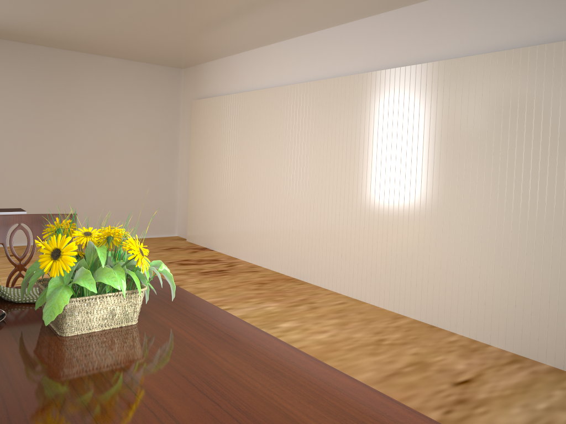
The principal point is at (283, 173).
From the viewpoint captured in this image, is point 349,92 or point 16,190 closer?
point 349,92

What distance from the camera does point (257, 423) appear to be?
0.72 m

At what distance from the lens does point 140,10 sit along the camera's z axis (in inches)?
171

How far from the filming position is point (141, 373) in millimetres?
871

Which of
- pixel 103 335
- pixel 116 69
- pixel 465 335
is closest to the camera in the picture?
pixel 103 335

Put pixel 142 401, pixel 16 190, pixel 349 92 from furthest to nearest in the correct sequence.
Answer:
pixel 16 190, pixel 349 92, pixel 142 401

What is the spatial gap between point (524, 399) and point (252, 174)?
11.8 feet

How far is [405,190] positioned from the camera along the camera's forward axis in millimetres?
3818

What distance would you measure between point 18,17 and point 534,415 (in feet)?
17.2

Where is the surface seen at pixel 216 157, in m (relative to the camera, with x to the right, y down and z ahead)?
(-0.84, -0.20, 6.18)

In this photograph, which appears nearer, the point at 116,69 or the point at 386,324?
the point at 386,324

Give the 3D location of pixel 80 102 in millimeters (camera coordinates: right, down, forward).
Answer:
(-2610, -912, 6312)

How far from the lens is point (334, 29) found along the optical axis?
4609 millimetres

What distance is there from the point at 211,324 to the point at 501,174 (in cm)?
263

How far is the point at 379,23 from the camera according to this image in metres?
4.16

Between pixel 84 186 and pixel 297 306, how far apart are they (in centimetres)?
377

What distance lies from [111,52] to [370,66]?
11.8ft

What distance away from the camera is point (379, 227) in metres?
4.02

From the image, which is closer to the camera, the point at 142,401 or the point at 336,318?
the point at 142,401

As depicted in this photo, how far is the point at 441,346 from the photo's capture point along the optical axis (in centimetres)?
317

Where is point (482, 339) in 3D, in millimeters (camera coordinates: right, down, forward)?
(1342, 1118, 3281)

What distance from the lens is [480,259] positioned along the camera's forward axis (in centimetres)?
331

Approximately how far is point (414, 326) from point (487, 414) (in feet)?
4.07
